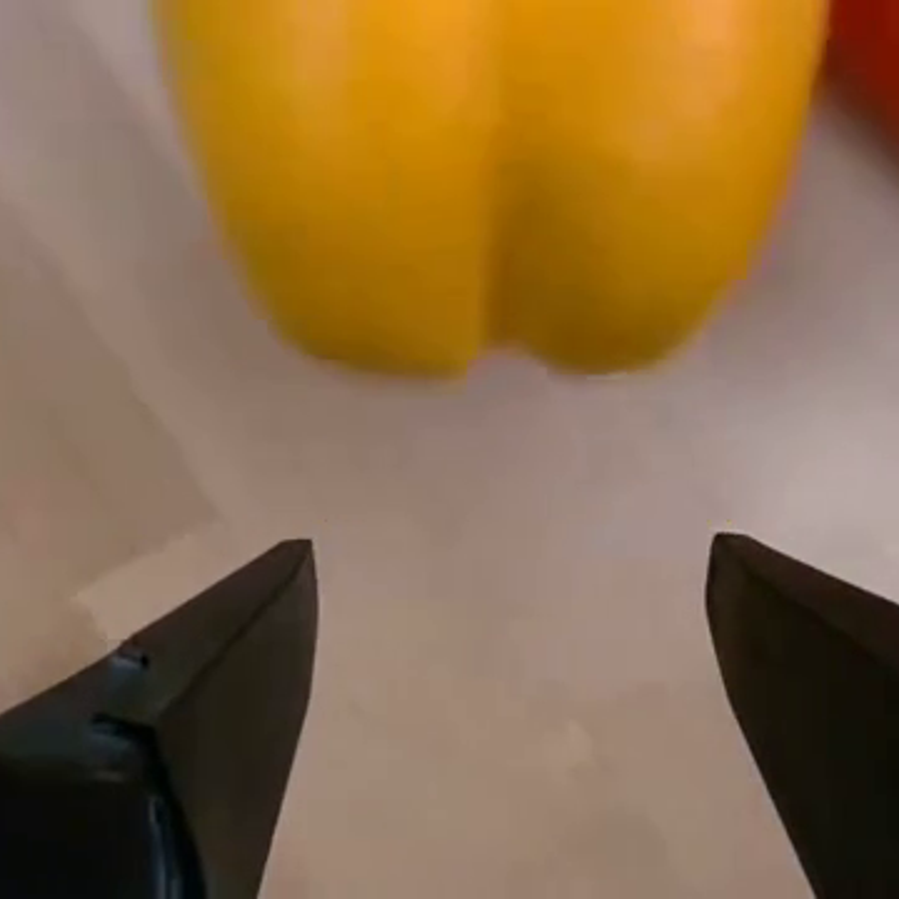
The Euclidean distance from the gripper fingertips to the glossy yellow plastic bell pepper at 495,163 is 5.5 centimeters.
